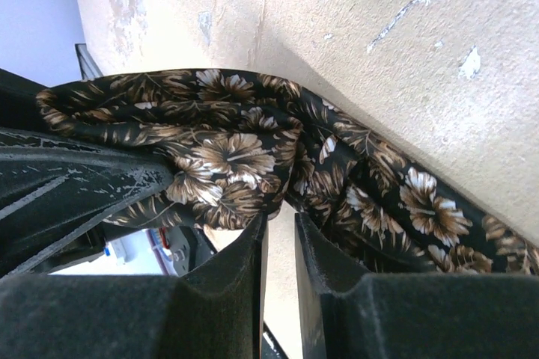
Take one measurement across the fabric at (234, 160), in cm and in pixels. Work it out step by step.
True span ≈ 16.1 cm
Edges: (40, 109), (518, 235)
Span in pixels = sqrt((518 - 40)^2 + (235 - 109)^2) = 494 px
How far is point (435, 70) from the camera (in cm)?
9.4
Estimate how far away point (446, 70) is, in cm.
9.2
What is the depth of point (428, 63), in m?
0.095
